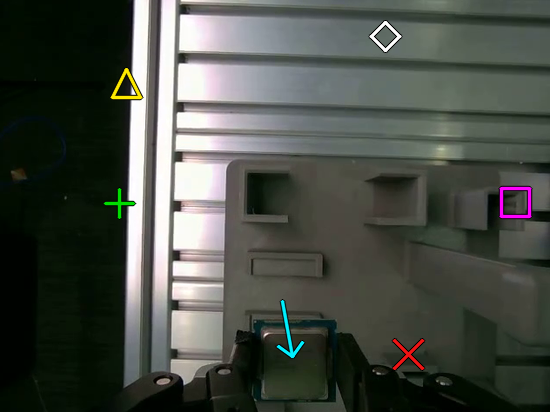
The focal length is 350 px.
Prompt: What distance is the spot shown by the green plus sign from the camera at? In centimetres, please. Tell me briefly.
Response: Around 113.5 centimeters.

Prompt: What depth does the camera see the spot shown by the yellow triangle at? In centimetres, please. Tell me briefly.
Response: The spot shown by the yellow triangle sits about 113.7 centimeters away.

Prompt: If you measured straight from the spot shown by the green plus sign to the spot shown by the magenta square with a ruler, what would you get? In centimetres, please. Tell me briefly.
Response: Approximately 112.7 centimeters.

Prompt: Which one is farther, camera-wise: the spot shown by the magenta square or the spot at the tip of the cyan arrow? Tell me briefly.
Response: The farther one is the spot shown by the magenta square.

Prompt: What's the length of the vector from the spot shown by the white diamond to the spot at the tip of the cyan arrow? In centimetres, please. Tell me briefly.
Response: The distance is about 25.5 centimeters.

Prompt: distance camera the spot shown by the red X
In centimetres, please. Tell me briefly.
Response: Roughly 26.9 centimeters.

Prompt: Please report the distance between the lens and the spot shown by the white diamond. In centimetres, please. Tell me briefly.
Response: 27.9 centimeters, roughly.

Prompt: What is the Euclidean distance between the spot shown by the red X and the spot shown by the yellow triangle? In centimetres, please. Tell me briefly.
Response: ~117.5 centimeters

